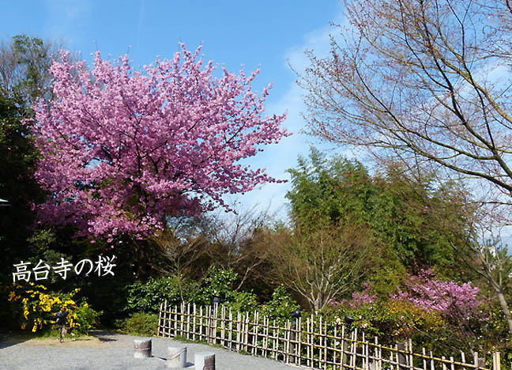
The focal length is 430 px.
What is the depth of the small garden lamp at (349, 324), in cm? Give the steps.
Edges: (348, 315), (348, 332)
Physical size: about 28.1 cm
Size in the image = 332 - 315 = 17 px
Depth = focal length * physical size / size in the image = 430 * 28.1 / 17 = 710.8 cm
